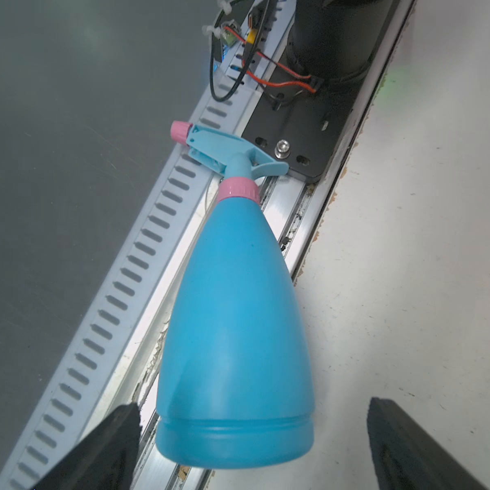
Query: Along the approach axis only, how far from the fingertips to the blue spray bottle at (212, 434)?
Result: approximately 0.2 inches
Query: Sighting down the gripper, is the blue spray bottle within 0.4 inches of that line?
Result: nope
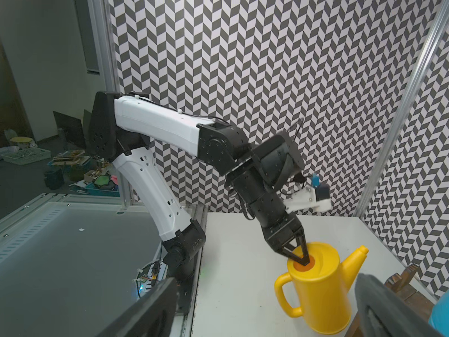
Query: Along the approach axis only, how far from the fingertips to the yellow watering can?
Result: approximately 5.4 inches
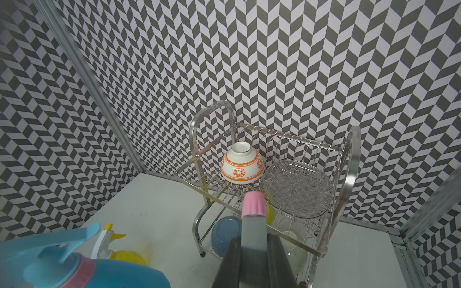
Query: Along the approach axis only, how far from the fingertips to the blue spray bottle?
Result: approximately 0.3 inches
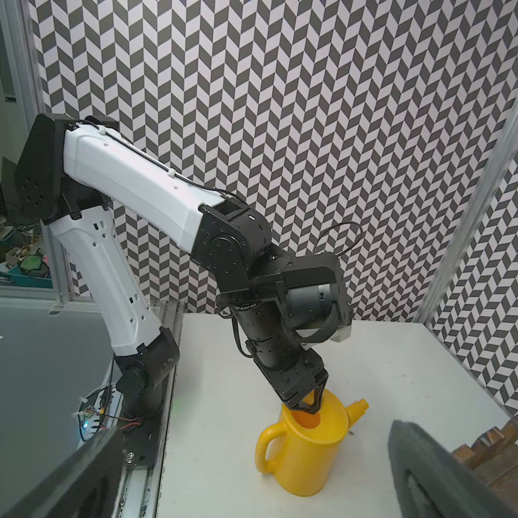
Query: Along the approach axis only, how far from the fingertips to the yellow watering can?
Result: approximately 7.3 inches
